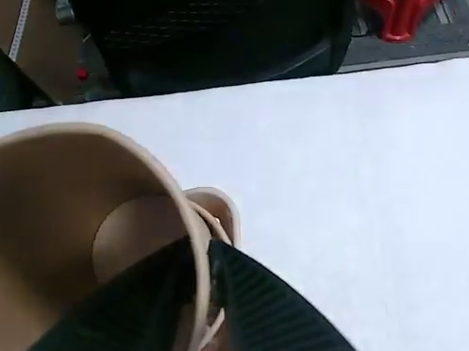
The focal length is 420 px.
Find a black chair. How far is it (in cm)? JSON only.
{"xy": [194, 8], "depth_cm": 59.7}
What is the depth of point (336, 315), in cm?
30.5
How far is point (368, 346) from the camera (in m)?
0.294
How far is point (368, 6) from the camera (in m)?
1.256
